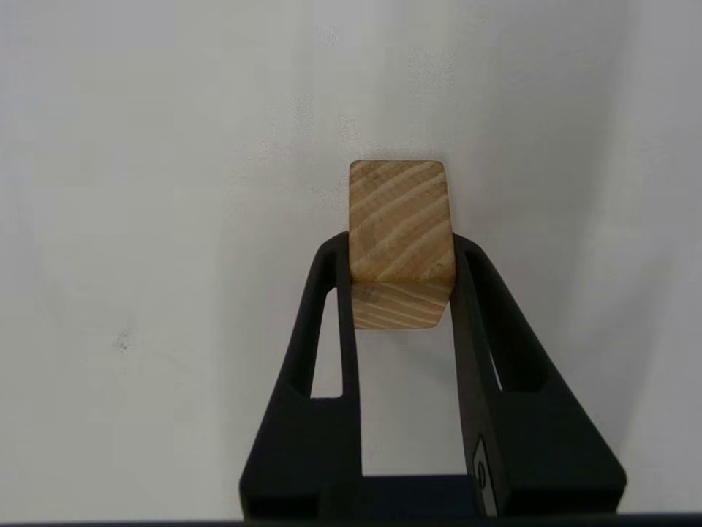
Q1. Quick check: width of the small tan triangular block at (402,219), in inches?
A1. 1.0 inches

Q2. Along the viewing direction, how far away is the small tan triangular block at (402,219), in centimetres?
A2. 11.6 centimetres

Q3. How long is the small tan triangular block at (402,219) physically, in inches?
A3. 1.8 inches

